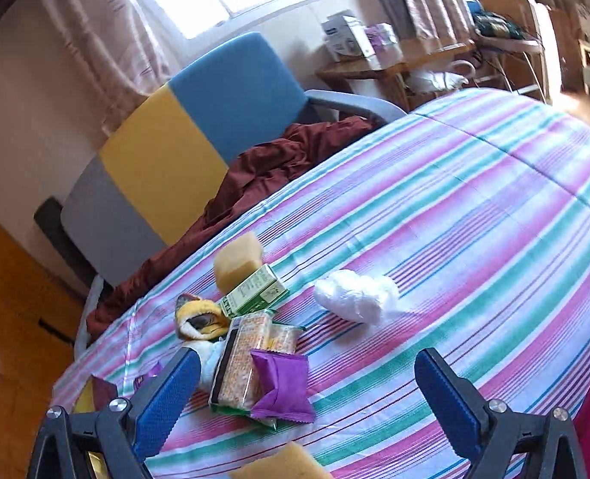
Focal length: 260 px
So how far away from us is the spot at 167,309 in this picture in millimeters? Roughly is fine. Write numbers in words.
three hundred eighty-five millimetres
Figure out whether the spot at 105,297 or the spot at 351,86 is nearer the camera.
the spot at 105,297
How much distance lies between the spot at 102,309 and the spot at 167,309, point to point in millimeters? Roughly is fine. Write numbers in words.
three hundred ninety-four millimetres
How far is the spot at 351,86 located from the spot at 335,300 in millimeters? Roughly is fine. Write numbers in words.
one thousand two hundred thirty-four millimetres
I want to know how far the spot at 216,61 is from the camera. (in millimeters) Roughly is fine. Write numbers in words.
seven hundred forty millimetres
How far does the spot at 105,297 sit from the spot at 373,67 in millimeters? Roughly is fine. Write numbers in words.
one thousand three hundred forty-nine millimetres
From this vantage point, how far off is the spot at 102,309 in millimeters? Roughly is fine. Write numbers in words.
five hundred seventy-nine millimetres
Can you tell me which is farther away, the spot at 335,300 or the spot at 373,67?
the spot at 373,67
